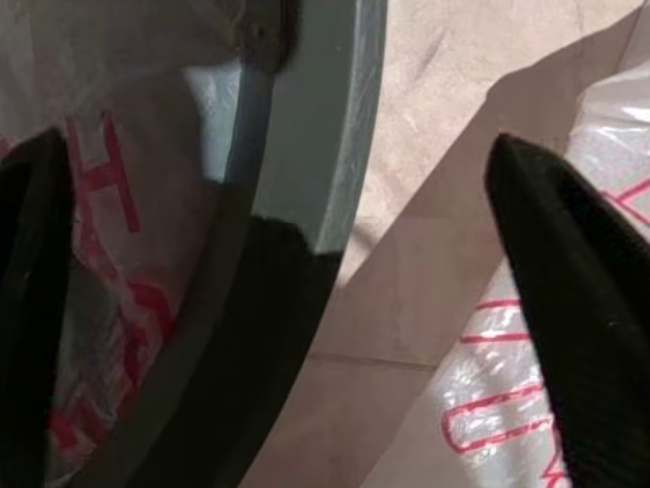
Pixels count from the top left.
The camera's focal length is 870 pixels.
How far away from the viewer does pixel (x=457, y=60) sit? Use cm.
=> 39.5 cm.
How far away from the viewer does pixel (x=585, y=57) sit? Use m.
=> Roughly 0.408 m.
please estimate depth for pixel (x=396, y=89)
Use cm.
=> That's 39.1 cm.
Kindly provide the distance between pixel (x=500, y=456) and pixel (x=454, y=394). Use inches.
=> I'd say 1.1 in.
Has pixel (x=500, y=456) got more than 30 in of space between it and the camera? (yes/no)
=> no
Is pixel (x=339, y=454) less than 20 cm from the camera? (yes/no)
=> no
